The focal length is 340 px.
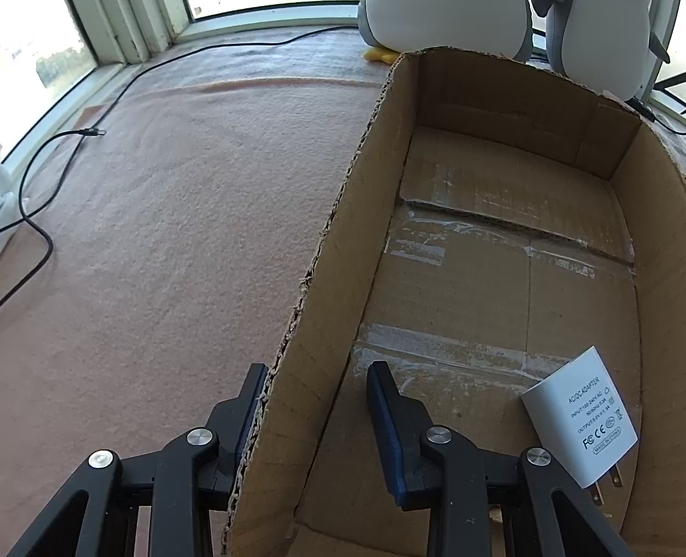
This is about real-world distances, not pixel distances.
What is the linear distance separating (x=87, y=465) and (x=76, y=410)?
0.109 m

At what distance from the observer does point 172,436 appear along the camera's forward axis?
12.6cm

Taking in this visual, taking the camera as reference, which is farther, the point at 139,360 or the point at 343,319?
the point at 139,360

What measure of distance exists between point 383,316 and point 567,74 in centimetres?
35.3

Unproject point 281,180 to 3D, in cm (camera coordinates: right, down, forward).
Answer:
(-3.7, -6.0, 19.9)

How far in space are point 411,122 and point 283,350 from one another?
0.578 ft

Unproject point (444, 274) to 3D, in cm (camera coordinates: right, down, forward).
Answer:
(4.8, -0.2, 15.7)

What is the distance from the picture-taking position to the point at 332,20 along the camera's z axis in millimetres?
343

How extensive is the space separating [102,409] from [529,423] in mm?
200

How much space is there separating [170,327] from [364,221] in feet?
0.353

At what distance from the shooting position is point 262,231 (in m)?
0.180

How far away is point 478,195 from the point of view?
0.178m

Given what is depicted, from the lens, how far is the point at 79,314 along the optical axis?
6.26 inches

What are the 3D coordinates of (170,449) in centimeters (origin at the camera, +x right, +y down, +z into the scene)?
(-4.2, 4.2, 6.8)

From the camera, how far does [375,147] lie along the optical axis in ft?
0.426

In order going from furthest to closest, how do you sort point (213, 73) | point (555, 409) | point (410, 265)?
point (213, 73), point (410, 265), point (555, 409)

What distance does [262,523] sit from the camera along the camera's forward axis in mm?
74

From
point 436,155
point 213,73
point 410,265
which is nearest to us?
point 410,265

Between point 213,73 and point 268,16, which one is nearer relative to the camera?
point 213,73

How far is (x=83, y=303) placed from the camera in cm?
16.3

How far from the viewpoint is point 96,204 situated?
8.12 inches

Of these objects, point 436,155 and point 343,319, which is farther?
point 436,155
